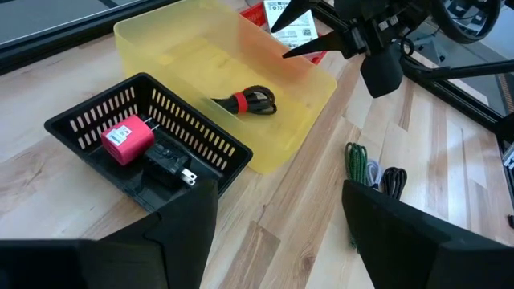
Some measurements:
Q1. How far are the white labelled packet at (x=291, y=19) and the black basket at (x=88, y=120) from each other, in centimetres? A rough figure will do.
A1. 23 cm

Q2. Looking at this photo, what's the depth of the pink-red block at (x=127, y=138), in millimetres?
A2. 257 mm

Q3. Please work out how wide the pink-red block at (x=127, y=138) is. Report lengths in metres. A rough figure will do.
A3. 0.05 m

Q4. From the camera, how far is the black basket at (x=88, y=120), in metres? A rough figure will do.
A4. 0.25 m

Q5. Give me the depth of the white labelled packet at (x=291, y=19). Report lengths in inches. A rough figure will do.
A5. 11 in

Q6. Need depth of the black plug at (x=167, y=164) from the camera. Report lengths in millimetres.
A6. 258 mm

